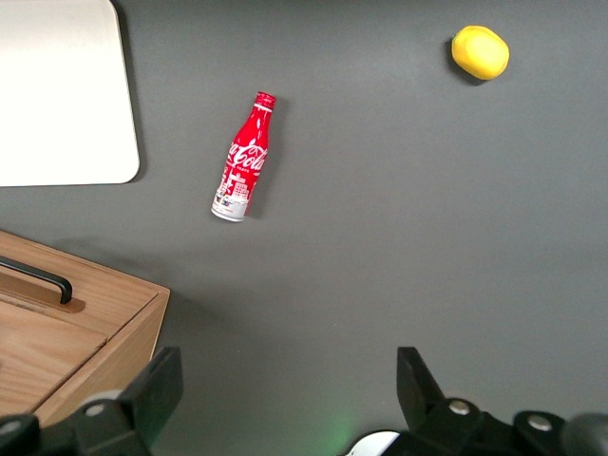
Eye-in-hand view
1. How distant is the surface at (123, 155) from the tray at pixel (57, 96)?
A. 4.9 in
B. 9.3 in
A. 4.9 in
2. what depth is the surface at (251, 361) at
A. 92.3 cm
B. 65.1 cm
B. 65.1 cm
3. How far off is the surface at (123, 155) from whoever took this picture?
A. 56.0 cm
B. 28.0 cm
A. 56.0 cm
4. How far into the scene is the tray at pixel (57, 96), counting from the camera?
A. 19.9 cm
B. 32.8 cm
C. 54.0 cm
C. 54.0 cm
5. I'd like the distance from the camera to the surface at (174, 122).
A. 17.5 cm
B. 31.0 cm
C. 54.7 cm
C. 54.7 cm
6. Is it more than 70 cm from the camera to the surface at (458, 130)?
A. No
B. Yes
A. No
